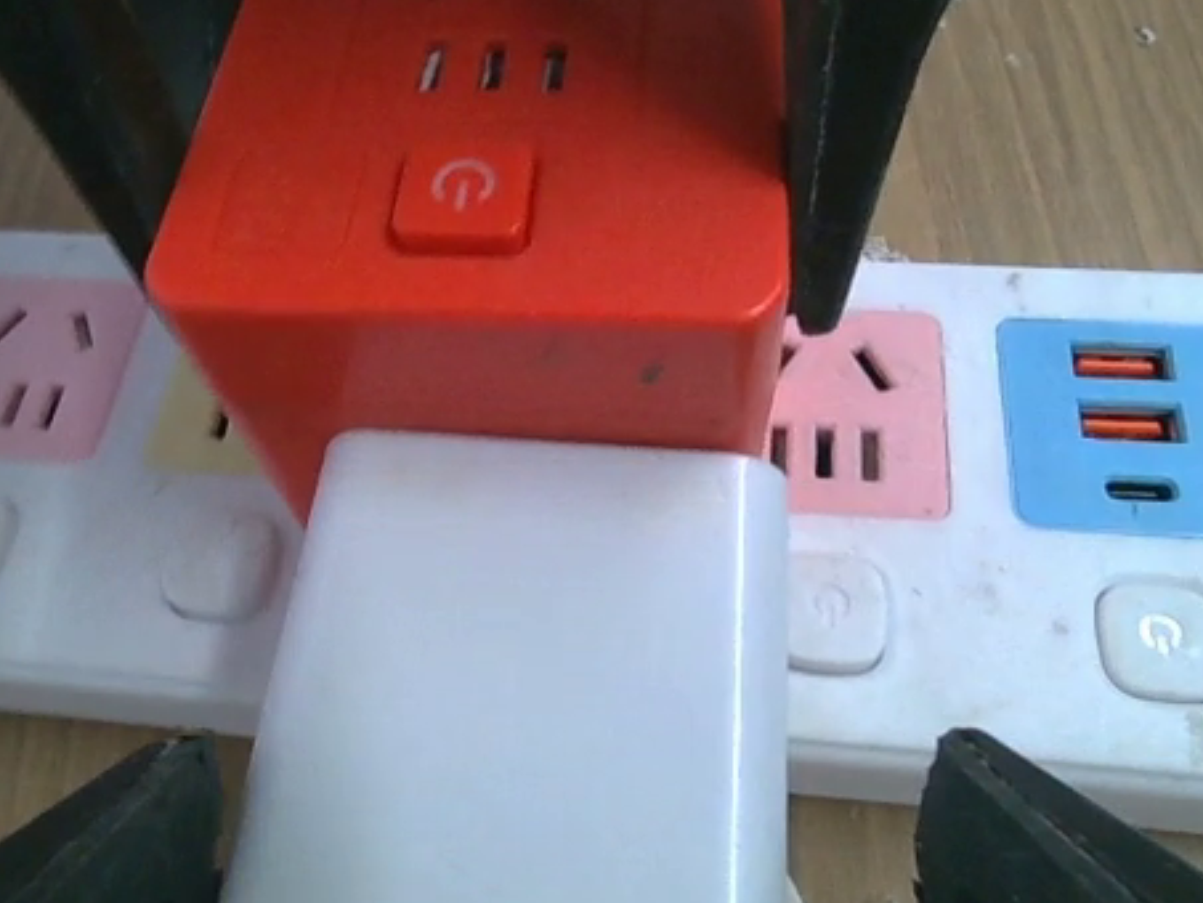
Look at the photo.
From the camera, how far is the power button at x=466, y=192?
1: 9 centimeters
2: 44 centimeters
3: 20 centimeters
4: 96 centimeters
1
